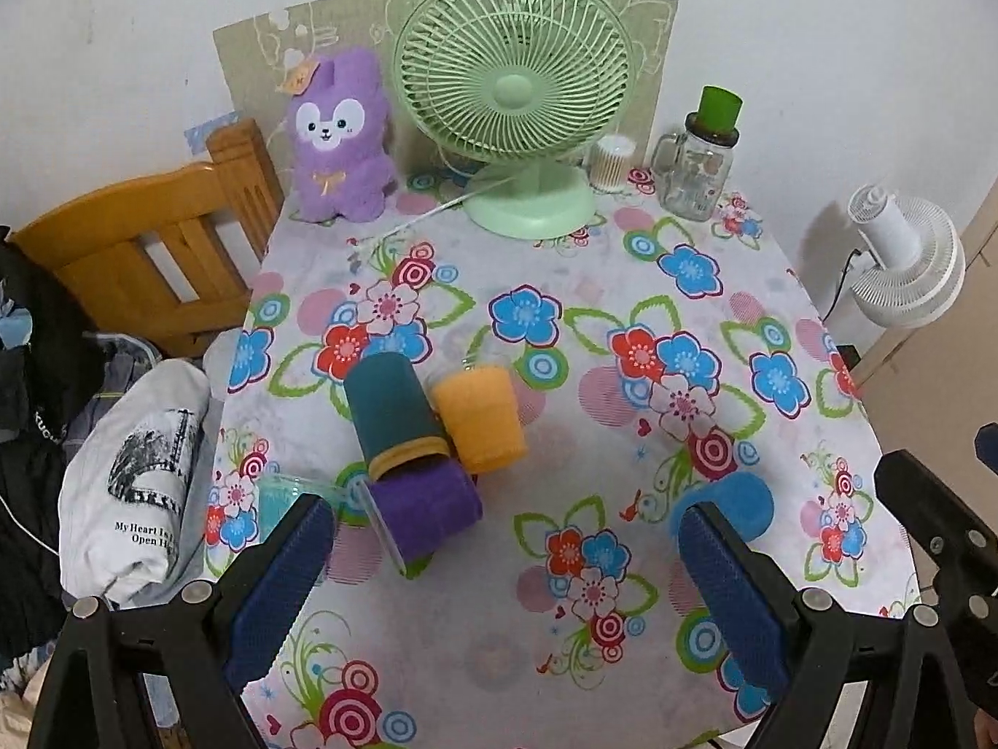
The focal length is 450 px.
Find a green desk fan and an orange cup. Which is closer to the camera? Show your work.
Green desk fan: pixel (512, 67), depth ≈ 30.7 cm
Orange cup: pixel (476, 403), depth ≈ 34.1 cm
Depths: 30.7 < 34.1
Closer: green desk fan
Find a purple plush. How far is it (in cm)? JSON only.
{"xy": [342, 173], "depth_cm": 48.5}
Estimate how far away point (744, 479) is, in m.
0.286
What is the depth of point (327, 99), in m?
0.435
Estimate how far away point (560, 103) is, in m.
0.337
